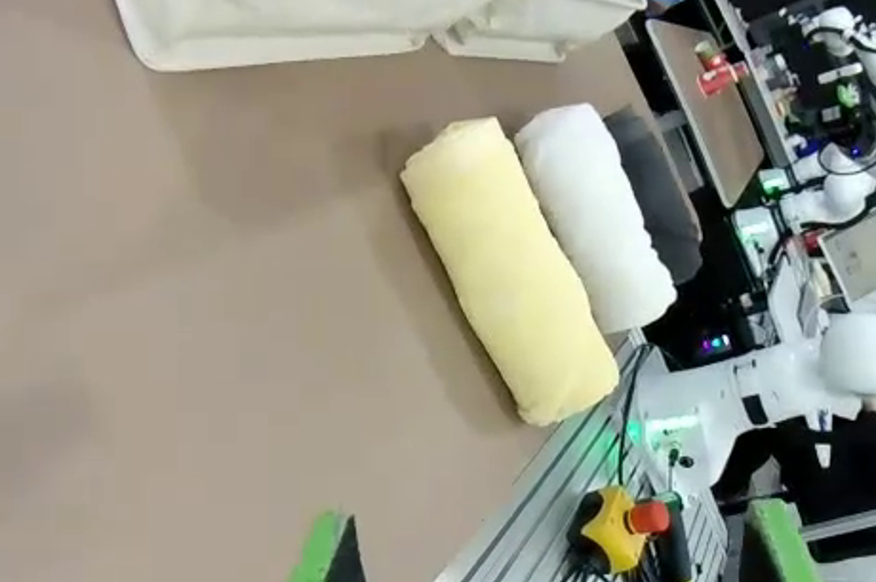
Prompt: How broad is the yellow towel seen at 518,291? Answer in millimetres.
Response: 76 millimetres.

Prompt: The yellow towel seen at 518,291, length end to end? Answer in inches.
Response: 8.1 inches.

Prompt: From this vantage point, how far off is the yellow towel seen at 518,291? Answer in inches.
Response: 17.8 inches.

